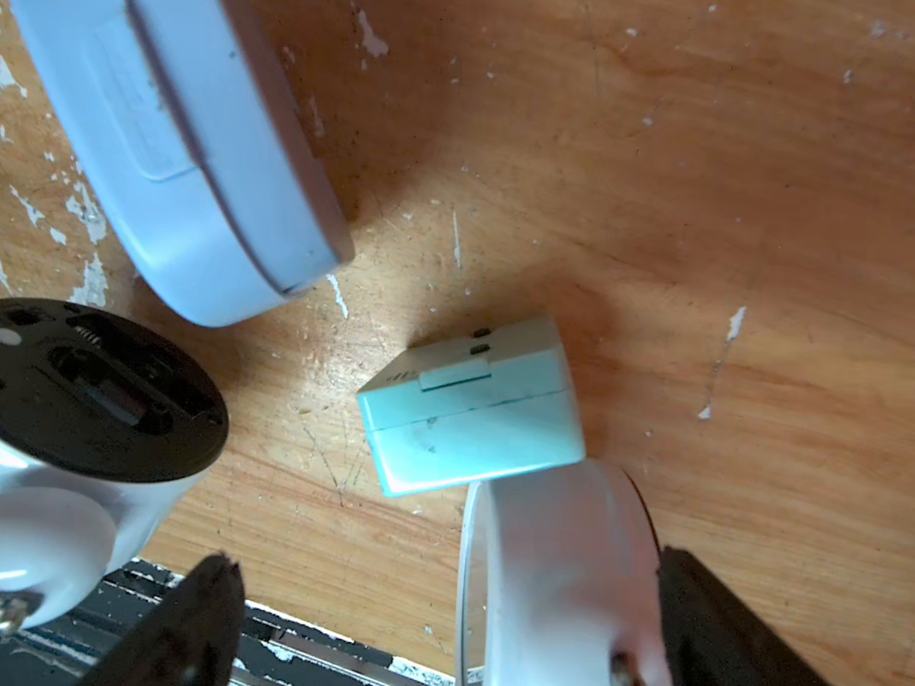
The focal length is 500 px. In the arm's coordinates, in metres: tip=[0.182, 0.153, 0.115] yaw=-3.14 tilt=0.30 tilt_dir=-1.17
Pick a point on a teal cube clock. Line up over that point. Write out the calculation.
Teal cube clock: pixel (469, 407)
Going straight down, the gripper lands at: (469, 457)
Offset right in the image ≈ 0.000 m
Offset up in the image ≈ 0.013 m
Image right, in the arm's axes = (cos(yaw), sin(yaw)) = (cos(-3.14), sin(-3.14)) = (-1.000, -0.002)
Image up, in the arm's axes = (-sin(yaw), cos(yaw)) = (0.002, -1.000)
Move = offset right × image right + offset up × image up = 0.000 × (-1.000, -0.002) + 0.013 × (0.002, -1.000) = (0.000, -0.013) m
Target = tip + move = (0.182, 0.153) + (0.000, -0.013) = (0.182, 0.140) m
Distance to move = √(0.000² + (-0.013)²) = 0.013 m
Lined up already (within 0.02 m)? 0.013 < 0.02, so yes
